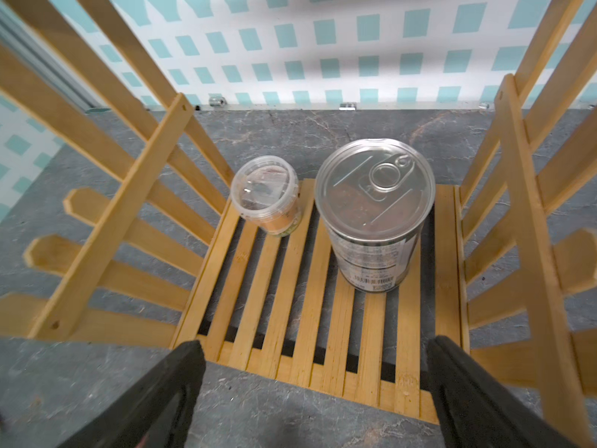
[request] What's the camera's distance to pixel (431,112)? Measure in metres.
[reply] About 0.356 metres from the camera.
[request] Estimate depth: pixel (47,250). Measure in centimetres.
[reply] I'd say 17.6 centimetres.
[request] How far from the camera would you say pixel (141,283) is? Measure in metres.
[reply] Depth: 0.241 metres.
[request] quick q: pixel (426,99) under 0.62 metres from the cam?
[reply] yes
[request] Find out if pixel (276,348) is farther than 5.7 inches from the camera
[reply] yes
